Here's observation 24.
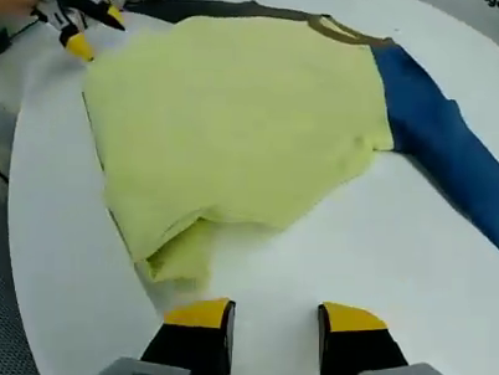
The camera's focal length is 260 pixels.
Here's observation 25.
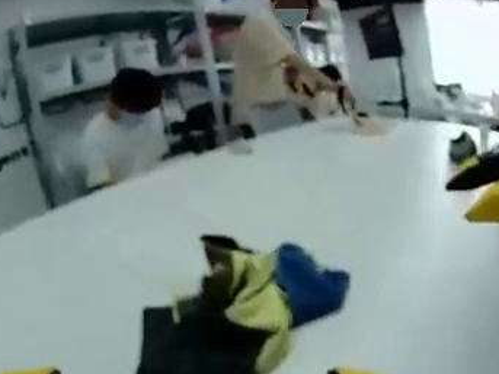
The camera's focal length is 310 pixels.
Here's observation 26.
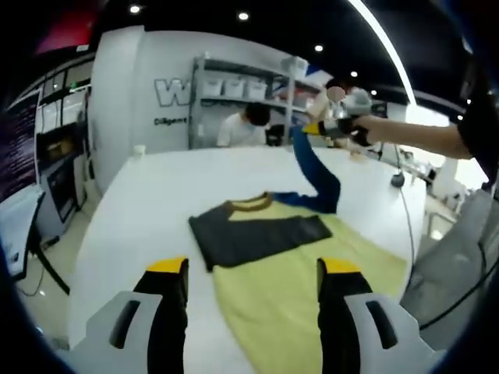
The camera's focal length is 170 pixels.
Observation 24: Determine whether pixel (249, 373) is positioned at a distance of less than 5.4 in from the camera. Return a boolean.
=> true
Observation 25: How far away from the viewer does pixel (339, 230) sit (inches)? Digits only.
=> 15.9
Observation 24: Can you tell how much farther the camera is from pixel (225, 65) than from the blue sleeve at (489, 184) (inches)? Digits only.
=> 4.2
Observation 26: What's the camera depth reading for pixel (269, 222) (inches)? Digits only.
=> 15.0
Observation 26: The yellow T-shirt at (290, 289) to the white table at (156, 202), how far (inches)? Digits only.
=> 15.8
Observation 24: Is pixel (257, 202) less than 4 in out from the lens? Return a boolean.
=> false
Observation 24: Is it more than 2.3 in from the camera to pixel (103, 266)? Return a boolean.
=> true
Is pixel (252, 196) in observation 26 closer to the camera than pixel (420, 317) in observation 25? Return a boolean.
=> false
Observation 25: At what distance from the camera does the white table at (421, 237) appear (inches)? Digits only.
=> 16.0
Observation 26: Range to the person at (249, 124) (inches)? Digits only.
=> 56.9
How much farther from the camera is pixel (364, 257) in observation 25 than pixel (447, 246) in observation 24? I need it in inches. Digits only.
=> 8.7
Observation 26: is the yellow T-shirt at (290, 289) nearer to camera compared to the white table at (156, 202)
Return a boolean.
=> true
